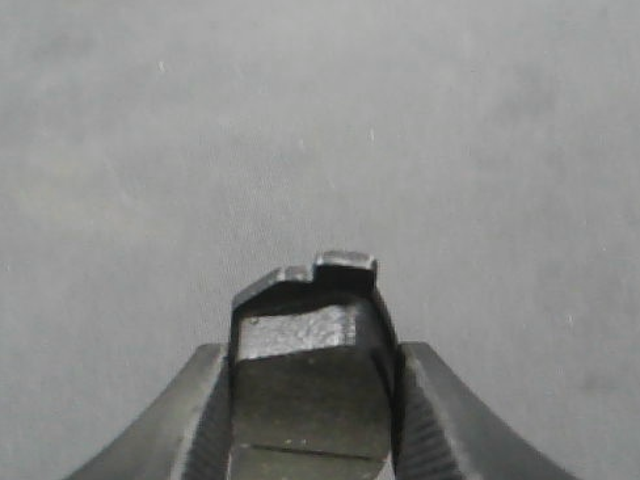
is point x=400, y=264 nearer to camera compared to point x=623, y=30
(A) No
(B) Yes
(B)
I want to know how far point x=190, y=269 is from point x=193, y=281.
1.0cm
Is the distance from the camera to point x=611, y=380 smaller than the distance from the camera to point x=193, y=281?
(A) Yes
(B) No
(A)
